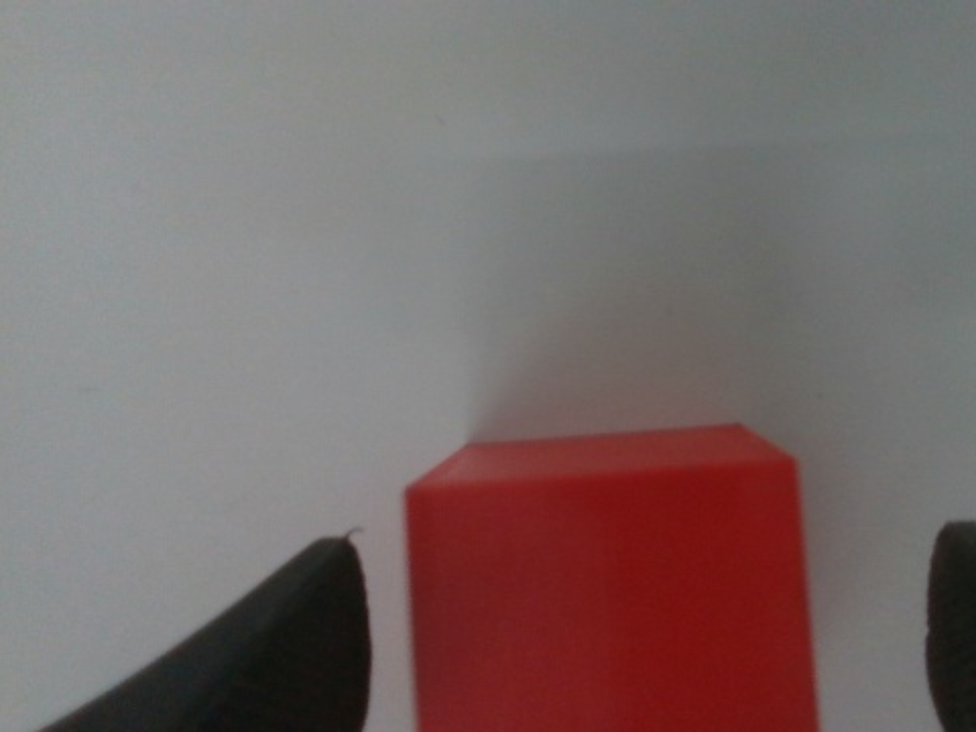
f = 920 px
side-to-side offset of the cube from fingertips
I need it in mm.
Answer: left by 6 mm
If I'm looking through this camera, how far away is the cube, in mm?
Answer: about 121 mm
